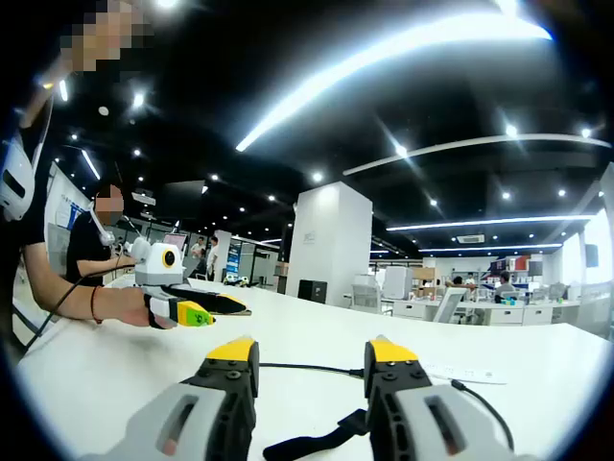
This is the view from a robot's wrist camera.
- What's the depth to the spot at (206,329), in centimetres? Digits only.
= 38
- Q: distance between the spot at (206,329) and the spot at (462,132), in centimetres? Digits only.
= 310
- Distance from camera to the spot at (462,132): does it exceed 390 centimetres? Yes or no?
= no
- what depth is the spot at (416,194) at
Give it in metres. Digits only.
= 3.43
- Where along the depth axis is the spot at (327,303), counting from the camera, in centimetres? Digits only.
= 277
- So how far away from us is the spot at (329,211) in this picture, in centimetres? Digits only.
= 319
